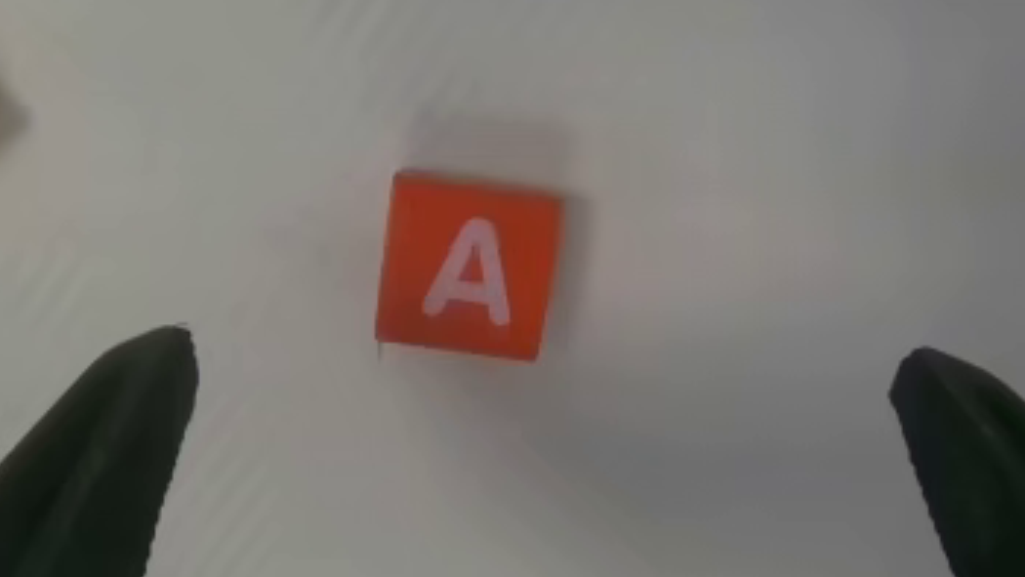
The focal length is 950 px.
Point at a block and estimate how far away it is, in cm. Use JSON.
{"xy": [475, 267], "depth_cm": 16.7}
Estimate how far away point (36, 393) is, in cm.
18.9
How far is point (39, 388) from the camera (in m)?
0.188
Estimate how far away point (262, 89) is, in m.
0.172
